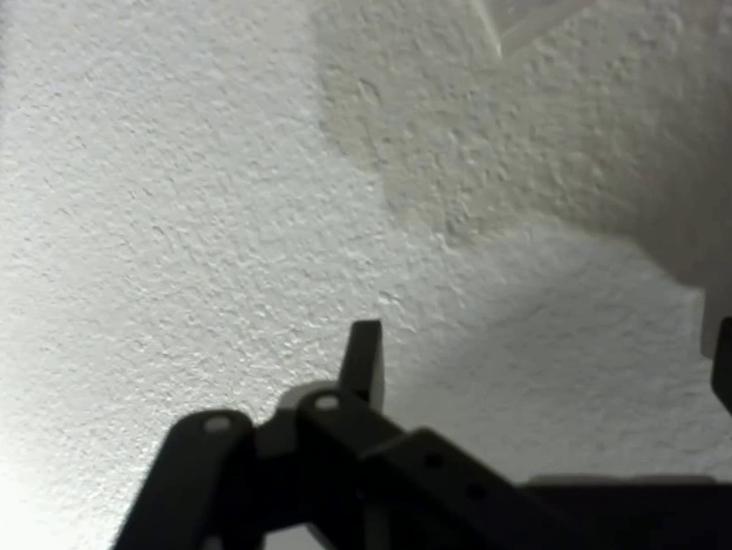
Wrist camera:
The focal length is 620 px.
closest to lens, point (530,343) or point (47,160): point (530,343)
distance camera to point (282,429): 4.6 inches
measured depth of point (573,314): 7.5 inches
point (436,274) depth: 8.6 inches
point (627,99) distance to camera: 6.7 inches
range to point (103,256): 12.9 inches
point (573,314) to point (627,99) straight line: 2.6 inches
